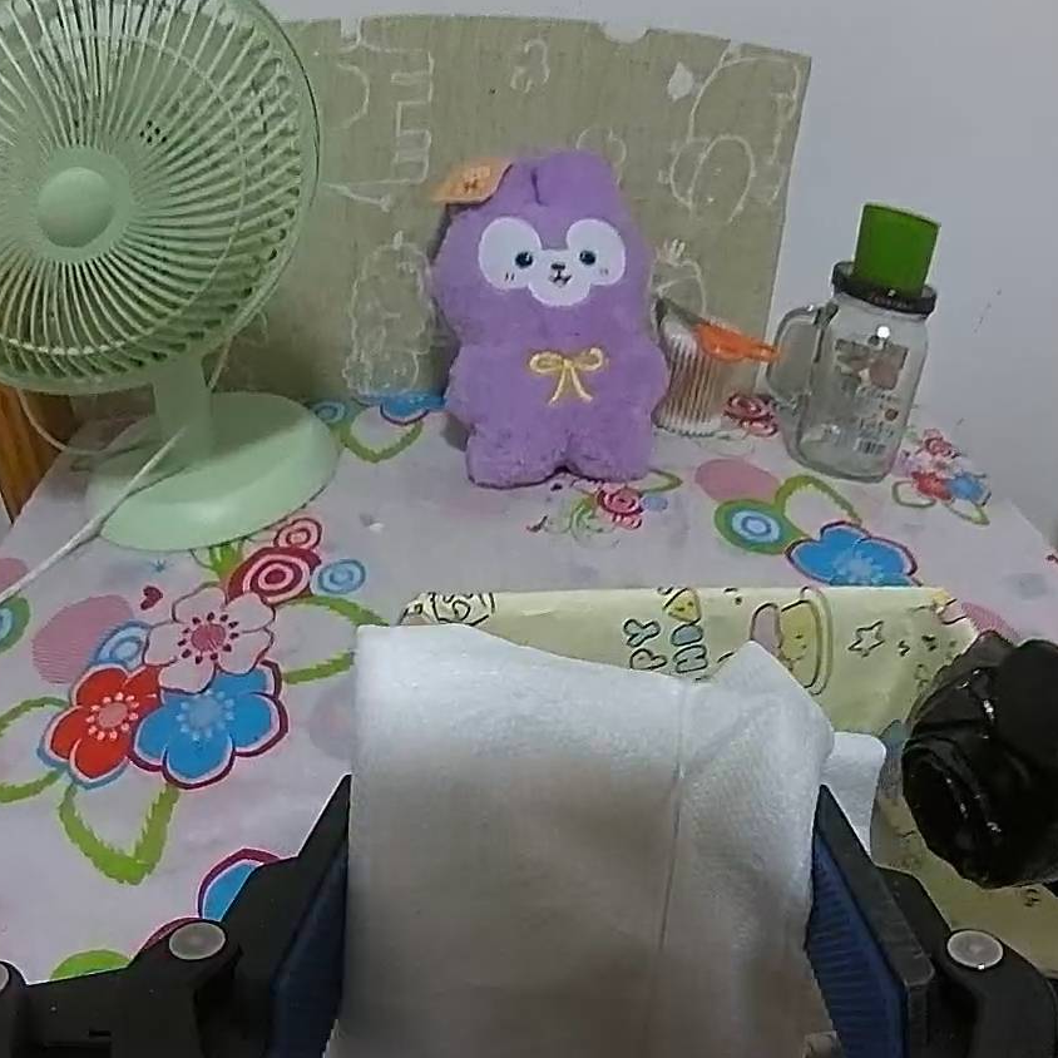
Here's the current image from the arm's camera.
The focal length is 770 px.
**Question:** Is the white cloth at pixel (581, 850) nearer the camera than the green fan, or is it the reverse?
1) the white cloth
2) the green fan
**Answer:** 1) the white cloth

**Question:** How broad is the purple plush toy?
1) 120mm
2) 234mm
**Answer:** 1) 120mm

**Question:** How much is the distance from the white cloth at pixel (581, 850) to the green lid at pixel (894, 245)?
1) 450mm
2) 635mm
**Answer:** 1) 450mm

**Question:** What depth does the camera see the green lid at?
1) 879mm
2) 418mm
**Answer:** 2) 418mm

